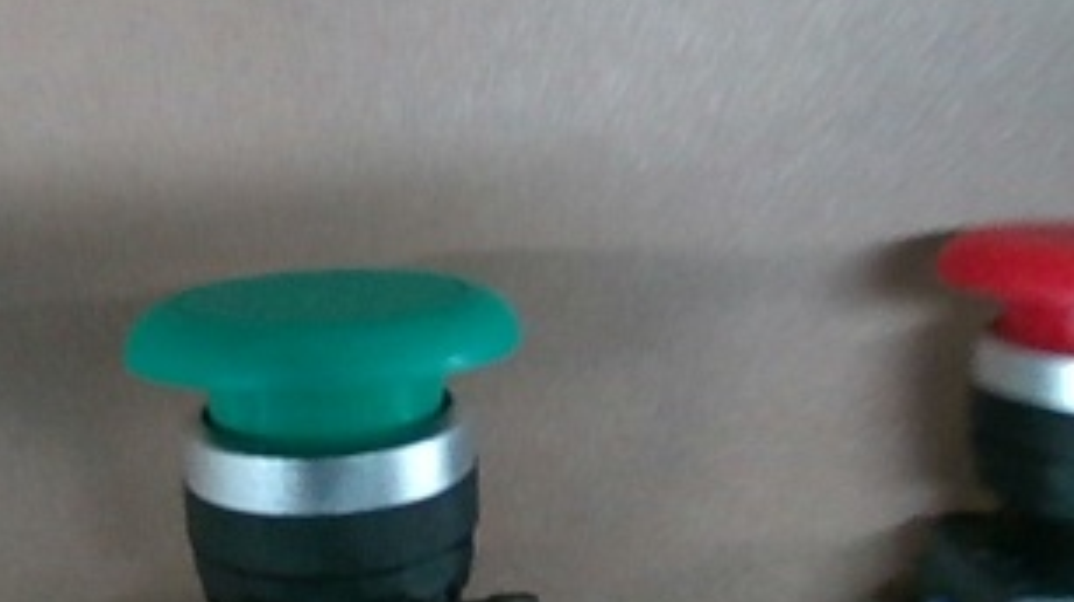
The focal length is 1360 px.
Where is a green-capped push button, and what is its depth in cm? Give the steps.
Position in the image: (313, 362)
Edge pixels: (127, 364), (481, 364)
Size in pixels = 481 - 127 = 354 px
Physical size ~ 3.4 cm
Distance from the camera = focal length * physical size / size in pixels = 1360 * 3.4 / 354 = 13.1 cm
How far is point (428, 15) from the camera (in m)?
0.168
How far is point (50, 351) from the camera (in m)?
0.170
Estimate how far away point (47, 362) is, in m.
0.170
